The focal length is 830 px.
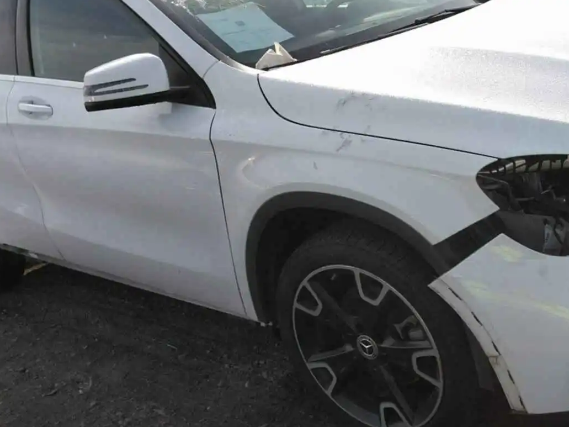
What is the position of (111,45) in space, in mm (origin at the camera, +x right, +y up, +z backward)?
(-681, 668, -3397)

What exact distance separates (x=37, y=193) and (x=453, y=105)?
2214 mm

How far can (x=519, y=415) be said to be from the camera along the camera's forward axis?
2.45m

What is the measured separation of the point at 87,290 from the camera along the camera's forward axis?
491 cm

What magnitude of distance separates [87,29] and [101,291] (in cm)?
181

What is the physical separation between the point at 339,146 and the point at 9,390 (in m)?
2.26

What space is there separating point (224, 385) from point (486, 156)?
1790 millimetres

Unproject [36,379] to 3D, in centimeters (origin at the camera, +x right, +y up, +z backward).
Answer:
(-117, -79, -403)

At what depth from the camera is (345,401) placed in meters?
2.98

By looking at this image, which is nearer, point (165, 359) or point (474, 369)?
point (474, 369)

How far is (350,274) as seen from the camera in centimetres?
272

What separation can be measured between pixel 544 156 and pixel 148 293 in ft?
9.54

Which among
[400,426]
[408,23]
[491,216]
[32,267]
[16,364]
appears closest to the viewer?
[491,216]

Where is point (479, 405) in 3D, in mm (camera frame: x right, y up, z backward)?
(635, -624, -2648)

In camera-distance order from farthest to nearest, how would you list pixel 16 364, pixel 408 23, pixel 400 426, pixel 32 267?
1. pixel 32 267
2. pixel 16 364
3. pixel 408 23
4. pixel 400 426

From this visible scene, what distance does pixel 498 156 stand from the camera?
2.28 m

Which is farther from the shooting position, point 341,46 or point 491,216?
point 341,46

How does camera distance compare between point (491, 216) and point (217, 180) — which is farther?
point (217, 180)

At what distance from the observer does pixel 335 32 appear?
3.25 meters

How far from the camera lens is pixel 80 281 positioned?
5072 millimetres

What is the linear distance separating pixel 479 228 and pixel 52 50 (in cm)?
223

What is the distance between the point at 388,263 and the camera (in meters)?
2.54

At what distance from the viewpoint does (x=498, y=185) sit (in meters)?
2.30
